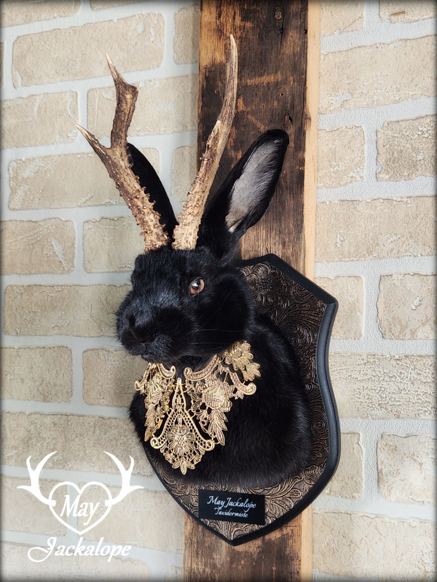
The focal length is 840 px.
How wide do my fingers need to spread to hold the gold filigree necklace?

4.2 inches.

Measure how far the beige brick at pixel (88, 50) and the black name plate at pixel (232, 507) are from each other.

18.4 inches.

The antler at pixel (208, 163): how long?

6.5 inches.

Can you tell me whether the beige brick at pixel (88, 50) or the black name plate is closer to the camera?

The black name plate.

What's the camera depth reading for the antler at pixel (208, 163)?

24.9 inches.

